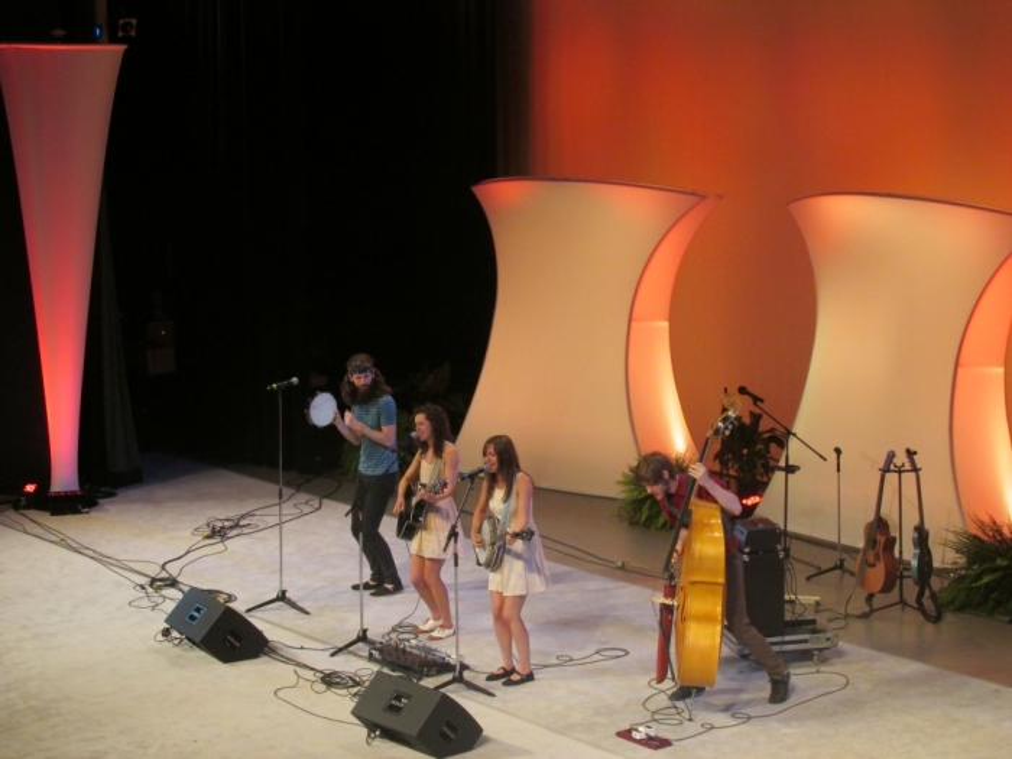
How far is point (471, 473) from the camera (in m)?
13.291
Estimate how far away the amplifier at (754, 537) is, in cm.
1494.4
